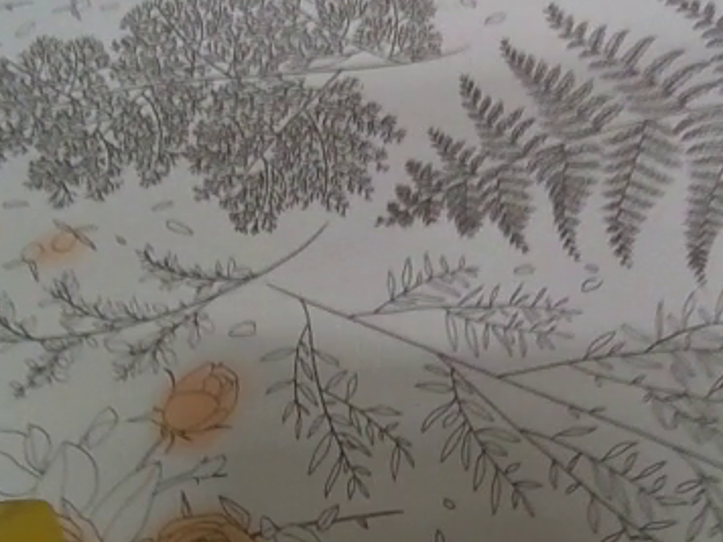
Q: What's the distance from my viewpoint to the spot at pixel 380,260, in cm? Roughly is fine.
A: ~21 cm
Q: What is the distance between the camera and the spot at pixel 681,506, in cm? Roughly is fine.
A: ~16 cm
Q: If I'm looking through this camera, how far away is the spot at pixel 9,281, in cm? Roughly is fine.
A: ~23 cm
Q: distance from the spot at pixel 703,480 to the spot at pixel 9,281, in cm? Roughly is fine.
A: ~19 cm
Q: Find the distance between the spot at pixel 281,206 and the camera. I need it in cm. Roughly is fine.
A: ~22 cm
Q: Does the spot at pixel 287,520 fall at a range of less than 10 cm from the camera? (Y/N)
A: N
